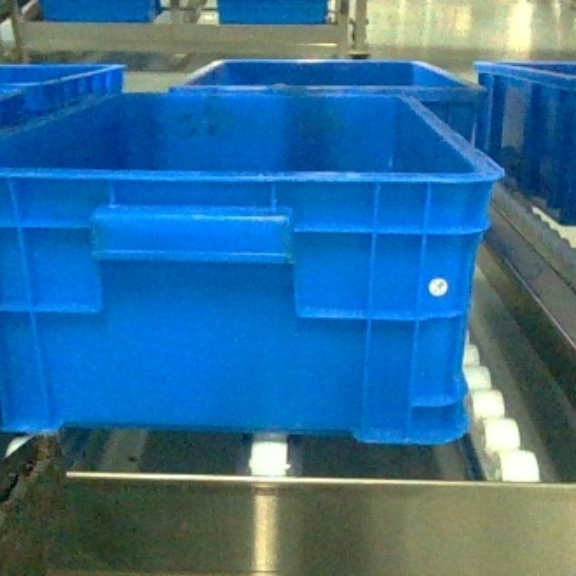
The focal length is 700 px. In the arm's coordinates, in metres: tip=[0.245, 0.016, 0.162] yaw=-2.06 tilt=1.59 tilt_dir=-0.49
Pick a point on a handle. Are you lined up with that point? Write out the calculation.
Handle: pixel (144, 233)
Where the gripper would land, going straight down: below the picture
Gap right in the picture ≈ -0.086 m
Gap up in the picture ≈ 0.251 m
Picture right, in the arm's axes = (cos(yaw), sin(yaw)) = (cos(-2.06), sin(-2.06)) = (-0.470, -0.883)
Picture up, in the arm's axes = (-sin(yaw), cos(yaw)) = (0.883, -0.470)
Move = gap right * picture right + gap up * picture up = -0.086 * (-0.470, -0.883) + 0.251 * (0.883, -0.470) = (0.262, -0.042) m
New position = tip + move = (0.245, 0.016) + (0.262, -0.042) = (0.507, -0.026) m
Distance to move = sqrt(0.262^2 + (-0.042)^2) = 0.265 m
Lined up (within 0.02 m)? 0.265 >= 0.02, so no
